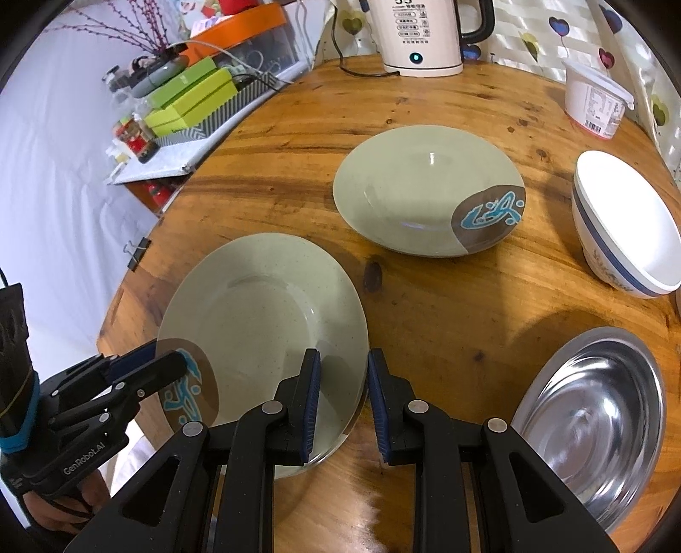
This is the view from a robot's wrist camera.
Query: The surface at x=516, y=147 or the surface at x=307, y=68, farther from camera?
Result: The surface at x=307, y=68.
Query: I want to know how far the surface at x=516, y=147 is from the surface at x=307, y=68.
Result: 61.1 cm.
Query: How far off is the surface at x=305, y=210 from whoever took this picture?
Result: 21.9 cm.
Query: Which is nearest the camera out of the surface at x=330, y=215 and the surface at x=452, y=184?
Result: The surface at x=452, y=184.
